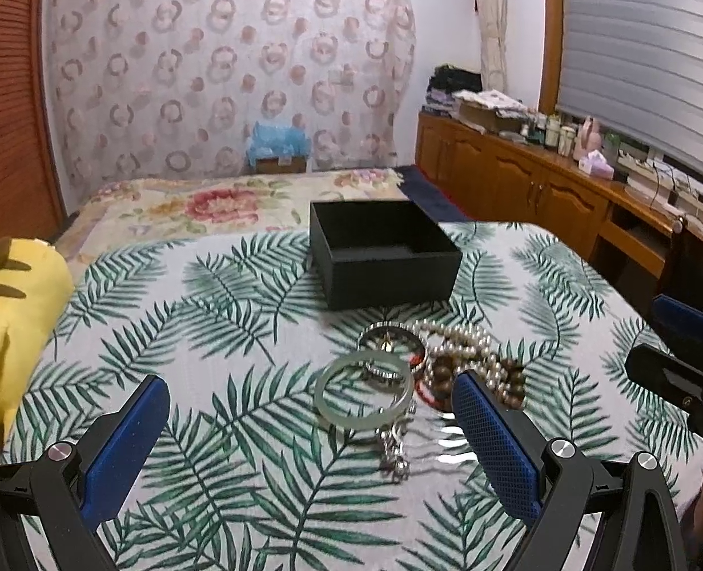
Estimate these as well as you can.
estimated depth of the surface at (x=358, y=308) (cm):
33.2
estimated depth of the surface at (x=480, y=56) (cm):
197.3
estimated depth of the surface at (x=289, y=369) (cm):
26.6
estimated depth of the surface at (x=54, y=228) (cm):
92.3
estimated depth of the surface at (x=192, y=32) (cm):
147.5
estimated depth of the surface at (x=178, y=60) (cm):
154.3
